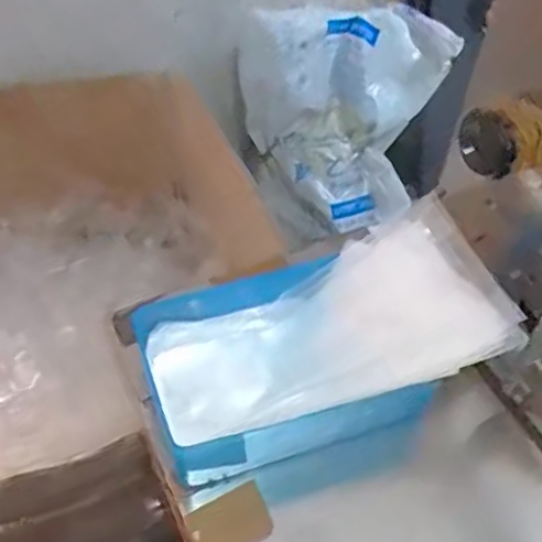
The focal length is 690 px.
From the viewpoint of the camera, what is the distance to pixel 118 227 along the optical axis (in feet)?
3.23

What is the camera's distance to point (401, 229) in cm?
53.2

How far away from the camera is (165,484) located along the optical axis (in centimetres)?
50.1

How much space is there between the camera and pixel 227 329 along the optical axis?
0.54m

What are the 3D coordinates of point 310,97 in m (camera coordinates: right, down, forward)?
(0.077, -0.343, 1.363)

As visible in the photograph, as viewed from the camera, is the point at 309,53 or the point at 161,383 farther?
the point at 309,53

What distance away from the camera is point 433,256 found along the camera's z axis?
0.53 metres

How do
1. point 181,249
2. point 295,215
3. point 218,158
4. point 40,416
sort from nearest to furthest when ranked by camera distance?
point 40,416, point 218,158, point 181,249, point 295,215

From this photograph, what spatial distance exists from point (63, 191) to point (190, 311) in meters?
0.47

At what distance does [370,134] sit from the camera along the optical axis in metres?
1.45

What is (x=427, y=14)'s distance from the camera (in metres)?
1.50

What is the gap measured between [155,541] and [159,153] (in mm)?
473

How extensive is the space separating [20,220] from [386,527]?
67.9cm

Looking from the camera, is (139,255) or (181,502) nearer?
(181,502)

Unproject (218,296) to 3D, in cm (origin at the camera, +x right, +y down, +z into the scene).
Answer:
(-4.0, 2.0, 53.0)

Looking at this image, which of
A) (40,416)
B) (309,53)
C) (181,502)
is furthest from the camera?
(309,53)

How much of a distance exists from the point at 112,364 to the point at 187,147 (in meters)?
0.31

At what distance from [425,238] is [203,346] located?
0.19 meters

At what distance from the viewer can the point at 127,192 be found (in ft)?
3.10

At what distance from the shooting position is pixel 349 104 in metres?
1.41

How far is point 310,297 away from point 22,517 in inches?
12.26

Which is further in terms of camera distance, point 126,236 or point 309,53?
point 309,53

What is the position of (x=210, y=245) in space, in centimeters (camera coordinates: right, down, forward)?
(-8.9, -3.8, 101.8)
